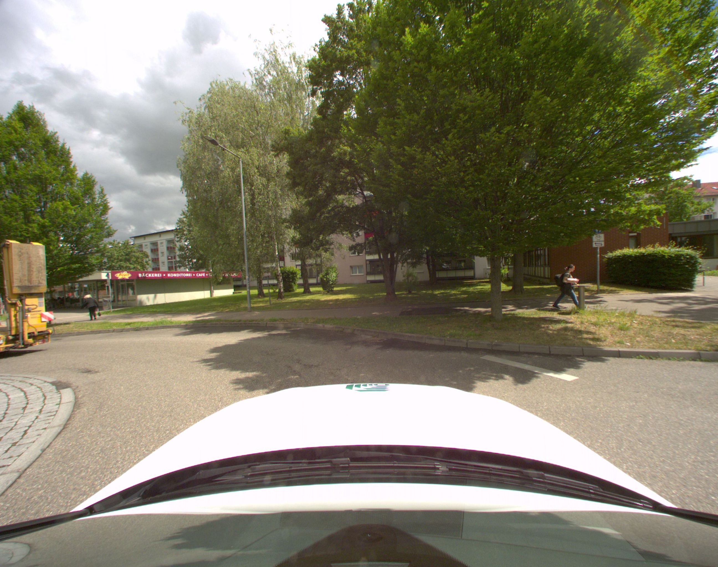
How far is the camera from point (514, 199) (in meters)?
5.14

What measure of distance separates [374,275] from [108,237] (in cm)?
2572

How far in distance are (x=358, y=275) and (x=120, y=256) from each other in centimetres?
5523

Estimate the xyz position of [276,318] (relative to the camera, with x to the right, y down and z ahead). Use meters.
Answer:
(-3.65, 1.49, 11.19)

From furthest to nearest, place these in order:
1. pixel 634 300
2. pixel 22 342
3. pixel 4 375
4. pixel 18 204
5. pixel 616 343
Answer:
pixel 18 204 → pixel 634 300 → pixel 22 342 → pixel 4 375 → pixel 616 343

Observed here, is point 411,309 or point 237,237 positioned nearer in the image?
point 411,309

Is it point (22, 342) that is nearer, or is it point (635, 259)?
point (22, 342)

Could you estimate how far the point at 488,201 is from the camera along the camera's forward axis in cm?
532

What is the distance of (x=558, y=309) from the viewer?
347 inches

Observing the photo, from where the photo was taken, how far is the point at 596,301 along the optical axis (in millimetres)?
9931

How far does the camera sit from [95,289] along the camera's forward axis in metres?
28.5

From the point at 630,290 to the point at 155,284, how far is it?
1416 inches

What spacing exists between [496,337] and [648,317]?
14.9 ft

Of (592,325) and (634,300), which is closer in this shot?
(592,325)

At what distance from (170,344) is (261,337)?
2792mm

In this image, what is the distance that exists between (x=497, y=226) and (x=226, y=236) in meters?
16.4

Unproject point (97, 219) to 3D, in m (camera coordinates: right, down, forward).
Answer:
(-14.29, -3.33, 14.42)

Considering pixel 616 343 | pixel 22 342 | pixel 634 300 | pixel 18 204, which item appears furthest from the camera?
pixel 18 204

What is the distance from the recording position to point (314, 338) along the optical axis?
776 cm

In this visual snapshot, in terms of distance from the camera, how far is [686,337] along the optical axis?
512cm

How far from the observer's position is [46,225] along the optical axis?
1187cm

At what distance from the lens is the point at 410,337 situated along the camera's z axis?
22.7ft

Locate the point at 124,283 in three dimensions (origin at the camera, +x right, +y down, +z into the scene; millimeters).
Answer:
(-23439, 155, 26310)
